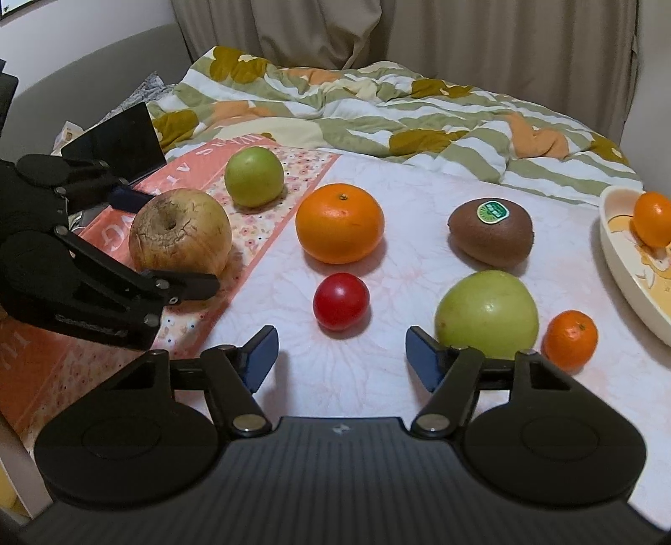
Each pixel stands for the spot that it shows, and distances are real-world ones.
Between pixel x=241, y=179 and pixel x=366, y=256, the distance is 12.0 cm.
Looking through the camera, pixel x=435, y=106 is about 84.4 cm away.
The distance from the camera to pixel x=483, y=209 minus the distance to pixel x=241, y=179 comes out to -5.3 cm.
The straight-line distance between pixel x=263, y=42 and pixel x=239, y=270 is 138.3 cm.
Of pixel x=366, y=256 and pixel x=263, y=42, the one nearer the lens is pixel x=366, y=256.
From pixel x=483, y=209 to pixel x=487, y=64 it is 126.1 cm.
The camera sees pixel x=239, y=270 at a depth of 21.6 cm.
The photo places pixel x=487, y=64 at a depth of 102.5 cm.
